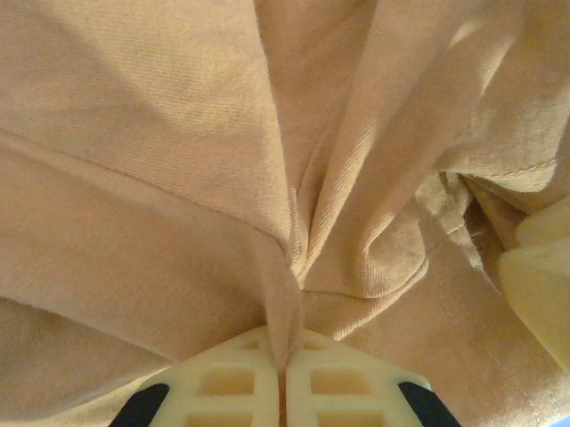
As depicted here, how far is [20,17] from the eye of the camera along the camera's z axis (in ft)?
0.24

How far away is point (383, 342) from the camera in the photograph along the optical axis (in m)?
0.10

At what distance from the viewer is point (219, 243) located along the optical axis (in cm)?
7.7

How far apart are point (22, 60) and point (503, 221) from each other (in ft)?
0.44

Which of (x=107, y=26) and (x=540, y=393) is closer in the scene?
(x=107, y=26)

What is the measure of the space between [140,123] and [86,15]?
0.02 m

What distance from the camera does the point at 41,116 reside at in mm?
75

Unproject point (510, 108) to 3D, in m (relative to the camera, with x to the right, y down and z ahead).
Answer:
(0.059, -0.027, 0.088)

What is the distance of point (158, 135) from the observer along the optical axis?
0.241 feet

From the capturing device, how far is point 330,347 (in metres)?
0.07

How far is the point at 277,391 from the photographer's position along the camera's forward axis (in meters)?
0.06

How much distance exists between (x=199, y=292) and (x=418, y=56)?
76 mm

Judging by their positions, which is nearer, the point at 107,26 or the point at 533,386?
the point at 107,26

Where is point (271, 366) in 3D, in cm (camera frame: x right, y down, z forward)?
(-0.2, 2.9, 6.7)

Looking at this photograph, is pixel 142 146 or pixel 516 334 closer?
pixel 142 146

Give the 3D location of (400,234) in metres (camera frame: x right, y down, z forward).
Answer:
(0.033, 0.005, 0.095)

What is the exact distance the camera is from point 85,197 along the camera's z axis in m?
0.08

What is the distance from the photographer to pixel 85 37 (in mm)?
70

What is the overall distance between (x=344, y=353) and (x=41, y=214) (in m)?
0.07

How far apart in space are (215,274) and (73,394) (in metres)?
0.04

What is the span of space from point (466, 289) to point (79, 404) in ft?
0.36
